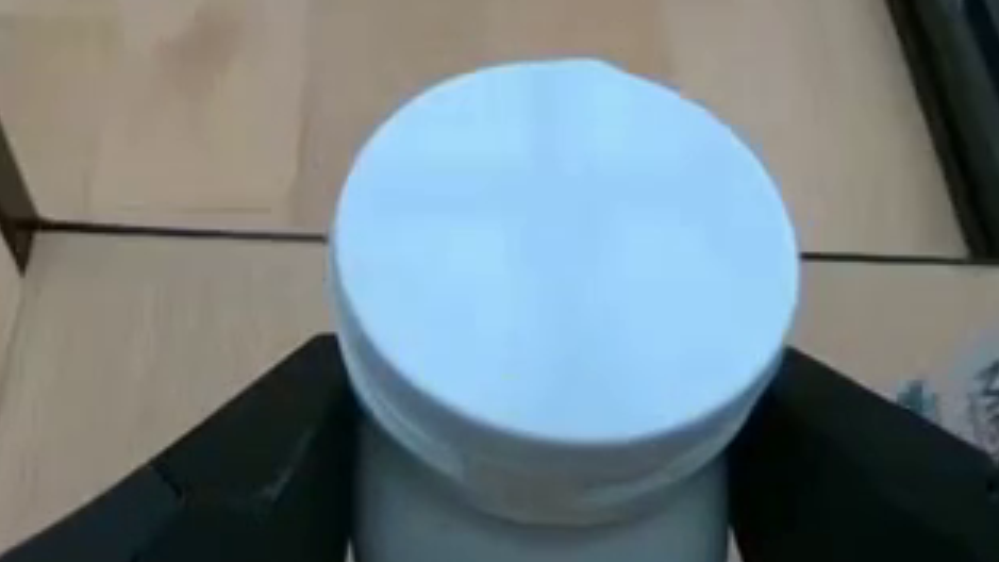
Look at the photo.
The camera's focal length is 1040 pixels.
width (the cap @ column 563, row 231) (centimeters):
3.7
